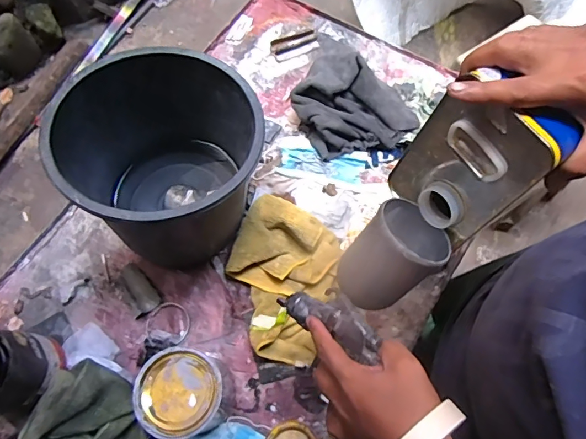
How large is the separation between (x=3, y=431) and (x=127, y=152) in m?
0.439

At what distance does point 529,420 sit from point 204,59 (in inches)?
22.04

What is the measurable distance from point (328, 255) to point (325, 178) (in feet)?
0.502

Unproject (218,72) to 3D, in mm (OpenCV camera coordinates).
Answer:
(-105, -206, 623)

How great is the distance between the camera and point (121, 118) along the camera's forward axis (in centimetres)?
66.7

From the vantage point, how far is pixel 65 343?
2.259ft

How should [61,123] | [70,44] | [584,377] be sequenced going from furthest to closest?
1. [70,44]
2. [61,123]
3. [584,377]

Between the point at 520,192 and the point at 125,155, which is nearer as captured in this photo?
the point at 520,192

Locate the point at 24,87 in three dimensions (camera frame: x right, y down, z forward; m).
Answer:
(-1.027, -0.505, 1.717)

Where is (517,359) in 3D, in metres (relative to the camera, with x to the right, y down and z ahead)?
(0.165, 0.103, 0.323)

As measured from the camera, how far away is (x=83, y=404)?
0.602 m

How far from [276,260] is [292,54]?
440 mm

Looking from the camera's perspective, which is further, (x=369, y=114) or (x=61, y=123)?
(x=369, y=114)

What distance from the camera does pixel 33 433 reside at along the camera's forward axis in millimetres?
581

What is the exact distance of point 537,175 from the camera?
33.8cm

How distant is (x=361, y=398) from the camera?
14.57 inches

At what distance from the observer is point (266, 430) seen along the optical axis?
0.644m

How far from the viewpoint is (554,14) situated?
1.602 metres

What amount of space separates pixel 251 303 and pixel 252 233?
11.1 cm

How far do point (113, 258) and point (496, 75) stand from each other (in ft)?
2.093

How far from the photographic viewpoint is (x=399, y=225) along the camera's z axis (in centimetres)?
47.3

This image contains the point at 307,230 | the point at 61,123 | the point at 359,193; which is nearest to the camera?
the point at 61,123

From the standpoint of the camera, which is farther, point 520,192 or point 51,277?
point 51,277
